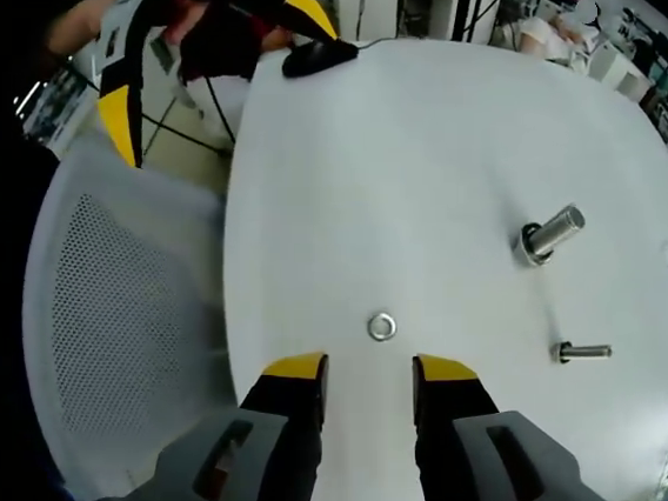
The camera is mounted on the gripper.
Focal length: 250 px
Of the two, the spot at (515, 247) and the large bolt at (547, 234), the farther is the spot at (515, 247).
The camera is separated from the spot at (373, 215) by 7.4 inches.
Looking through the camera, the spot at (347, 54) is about 10.4 inches away.
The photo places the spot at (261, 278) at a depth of 7.3 inches.
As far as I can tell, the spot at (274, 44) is 25.2 inches from the camera.
